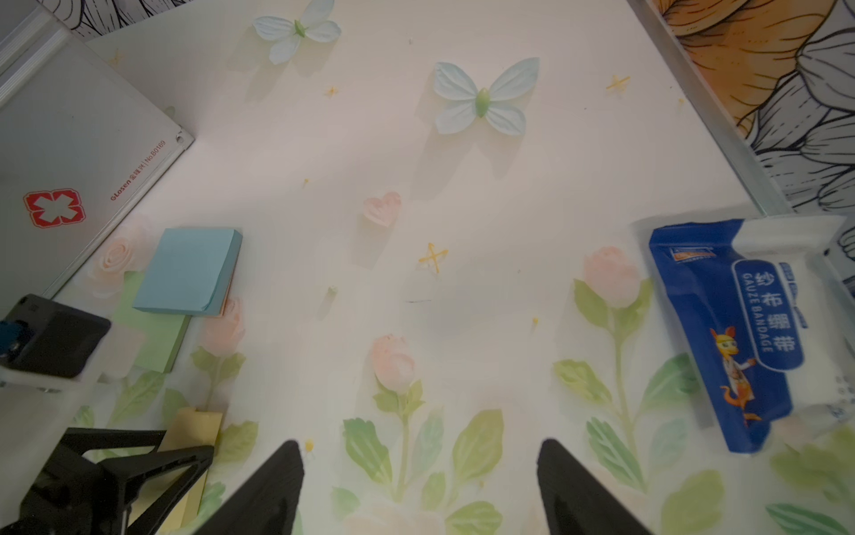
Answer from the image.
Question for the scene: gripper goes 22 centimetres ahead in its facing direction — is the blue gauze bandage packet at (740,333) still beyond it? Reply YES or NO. NO
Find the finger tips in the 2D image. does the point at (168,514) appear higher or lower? lower
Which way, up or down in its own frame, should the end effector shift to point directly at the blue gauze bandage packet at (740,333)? down
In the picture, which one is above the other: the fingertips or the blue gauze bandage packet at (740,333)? the blue gauze bandage packet at (740,333)
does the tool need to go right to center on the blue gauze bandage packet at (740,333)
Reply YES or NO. YES
